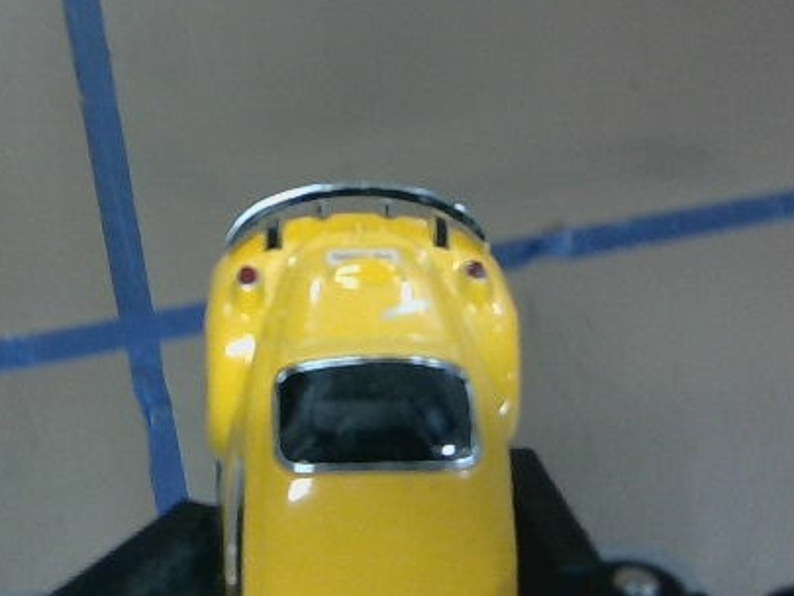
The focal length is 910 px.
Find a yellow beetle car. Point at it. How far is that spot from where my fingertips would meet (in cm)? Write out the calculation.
Where the fingertips would meet: at (343, 502), depth ≈ 16.0 cm
Yellow beetle car: at (365, 340), depth ≈ 13.2 cm
Ahead = object depth - fingertip depth = 13.2 - 16.0 = -2.8 cm
Right of the fingertips ≈ 0.1 cm
Down from the fingertips ≈ -3.4 cm
Total distance = sqrt(ahead^2 + right^2 + down^2) = sqrt((-2.8)^2 + 0.1^2 + (-3.4)^2) = 4.4 cm
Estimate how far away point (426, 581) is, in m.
0.118
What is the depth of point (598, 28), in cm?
27.5
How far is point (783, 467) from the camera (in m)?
0.305
